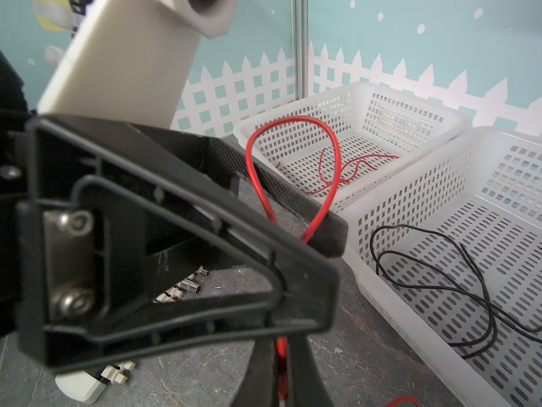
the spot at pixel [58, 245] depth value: 0.06 m
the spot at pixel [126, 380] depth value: 0.26 m
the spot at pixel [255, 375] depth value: 0.07 m
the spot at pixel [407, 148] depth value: 0.46 m
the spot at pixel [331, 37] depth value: 0.58 m
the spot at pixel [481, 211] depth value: 0.35 m
